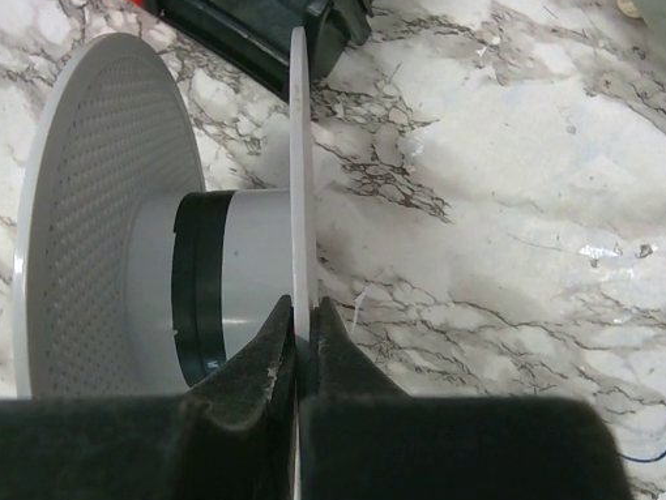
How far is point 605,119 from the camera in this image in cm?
27.0

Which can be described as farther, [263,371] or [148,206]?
[148,206]

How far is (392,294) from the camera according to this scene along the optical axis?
0.305m

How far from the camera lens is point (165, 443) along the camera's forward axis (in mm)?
35

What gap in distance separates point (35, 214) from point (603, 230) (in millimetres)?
265

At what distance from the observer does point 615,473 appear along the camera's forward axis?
0.031 meters

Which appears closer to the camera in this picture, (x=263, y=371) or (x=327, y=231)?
(x=263, y=371)

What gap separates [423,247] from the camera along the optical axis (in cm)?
29.9

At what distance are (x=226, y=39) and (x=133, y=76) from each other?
12.3 cm

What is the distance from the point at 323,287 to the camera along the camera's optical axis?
316 millimetres

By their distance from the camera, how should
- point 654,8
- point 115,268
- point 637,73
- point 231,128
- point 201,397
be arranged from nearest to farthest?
point 201,397, point 115,268, point 654,8, point 637,73, point 231,128

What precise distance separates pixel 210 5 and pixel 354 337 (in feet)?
0.680

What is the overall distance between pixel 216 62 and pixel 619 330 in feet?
0.938

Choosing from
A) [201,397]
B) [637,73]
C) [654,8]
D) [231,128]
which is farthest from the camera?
[231,128]

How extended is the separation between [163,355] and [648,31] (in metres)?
0.281

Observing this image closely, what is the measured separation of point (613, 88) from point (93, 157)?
25.6 cm

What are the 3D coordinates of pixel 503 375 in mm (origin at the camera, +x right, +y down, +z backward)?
(97, 71, -292)

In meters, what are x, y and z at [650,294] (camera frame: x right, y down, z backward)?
(0.169, 0.024, -0.270)

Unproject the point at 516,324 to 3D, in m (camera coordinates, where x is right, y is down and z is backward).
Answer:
(0.103, 0.042, -0.289)

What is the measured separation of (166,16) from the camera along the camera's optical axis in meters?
0.296

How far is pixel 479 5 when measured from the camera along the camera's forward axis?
28.1cm

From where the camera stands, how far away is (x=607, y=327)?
0.276 meters

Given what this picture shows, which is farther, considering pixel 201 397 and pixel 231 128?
pixel 231 128
